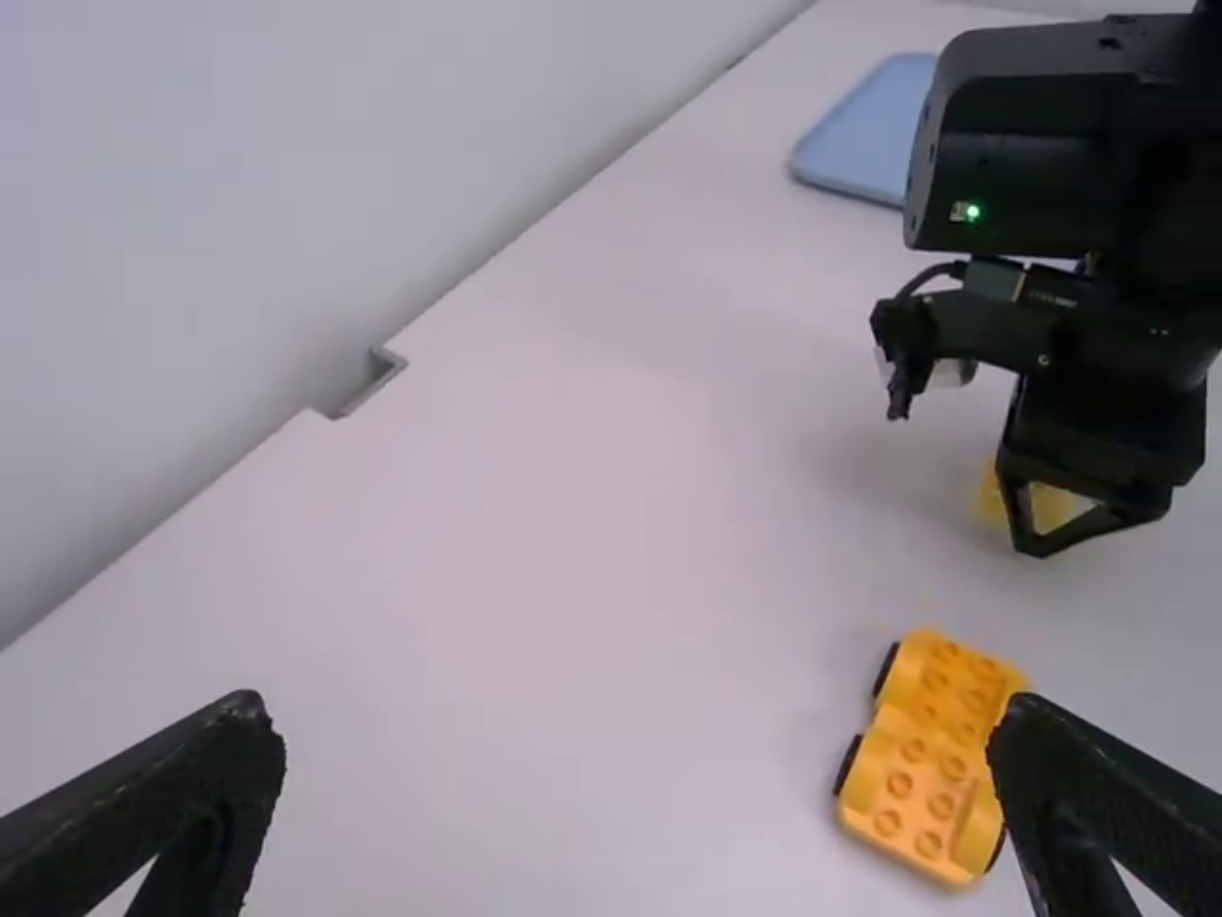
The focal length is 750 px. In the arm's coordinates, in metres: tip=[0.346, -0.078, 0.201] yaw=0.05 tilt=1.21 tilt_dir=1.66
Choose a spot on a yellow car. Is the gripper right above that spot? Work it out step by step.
Yellow car: at (913, 782)
Where the gripper would land: below the image
Gap right in the image ≈ 0.084 m
Gap up in the image ≈ 0.066 m
Image right, in the arm's axes = (cos(yaw), sin(yaw)) = (cos(0.05), sin(0.05)) = (0.999, 0.050)
Image up, in the arm's axes = (-sin(yaw), cos(yaw)) = (-0.050, 0.999)
Move = gap right · image right + gap up · image up = 0.084 · (0.999, 0.050) + 0.066 · (-0.050, 0.999) = (0.081, 0.070) m
Goal = tip + move = (0.346, -0.078) + (0.081, 0.070) = (0.427, -0.008) m
Distance to move = √(0.081² + 0.070²) = 0.107 m
Lined up (within 0.02 m)? 0.107 ≥ 0.02, so no
